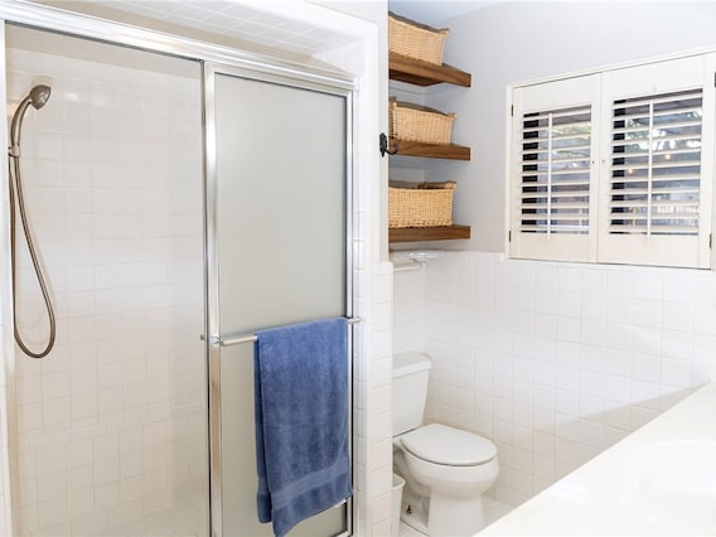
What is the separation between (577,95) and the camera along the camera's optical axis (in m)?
2.58

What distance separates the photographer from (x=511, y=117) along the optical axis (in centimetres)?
281

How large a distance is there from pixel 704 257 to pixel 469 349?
1.16 m

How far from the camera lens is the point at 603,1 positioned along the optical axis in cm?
245

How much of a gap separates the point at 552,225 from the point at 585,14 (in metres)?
0.90

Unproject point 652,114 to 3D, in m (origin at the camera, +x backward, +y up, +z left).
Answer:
(-2.36, 0.61, -1.16)

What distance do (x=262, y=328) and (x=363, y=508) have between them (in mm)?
879

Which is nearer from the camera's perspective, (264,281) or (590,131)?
(264,281)

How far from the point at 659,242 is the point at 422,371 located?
117cm

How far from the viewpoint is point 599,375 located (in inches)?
101

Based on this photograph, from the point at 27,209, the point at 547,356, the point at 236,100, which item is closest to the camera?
the point at 236,100

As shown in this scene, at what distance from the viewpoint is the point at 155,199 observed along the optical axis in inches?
104

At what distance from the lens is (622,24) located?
7.94 ft

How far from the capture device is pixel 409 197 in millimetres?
2706

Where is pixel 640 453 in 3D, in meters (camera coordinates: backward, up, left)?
(-1.48, -0.46, -0.70)

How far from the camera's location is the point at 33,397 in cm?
235

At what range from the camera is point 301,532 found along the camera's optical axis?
2196mm

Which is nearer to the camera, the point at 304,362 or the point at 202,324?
the point at 304,362

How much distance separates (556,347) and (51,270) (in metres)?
2.19

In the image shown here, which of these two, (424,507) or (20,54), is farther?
(424,507)

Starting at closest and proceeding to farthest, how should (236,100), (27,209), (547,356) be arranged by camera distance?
(236,100) < (27,209) < (547,356)

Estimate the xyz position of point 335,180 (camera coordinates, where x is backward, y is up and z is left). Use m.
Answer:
(-2.23, 0.33, 0.08)

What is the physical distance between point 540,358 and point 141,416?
183cm
